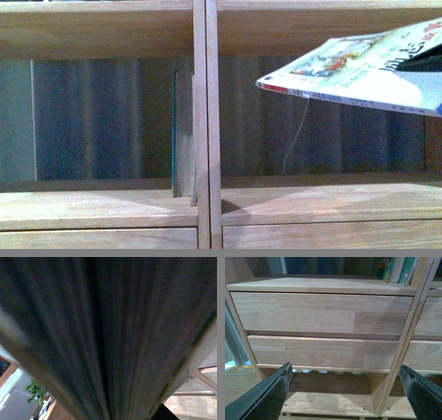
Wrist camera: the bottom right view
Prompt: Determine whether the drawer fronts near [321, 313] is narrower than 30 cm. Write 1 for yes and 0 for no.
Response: 1

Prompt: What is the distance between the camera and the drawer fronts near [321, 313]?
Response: around 16.7 in

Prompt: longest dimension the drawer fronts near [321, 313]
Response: around 21.4 in

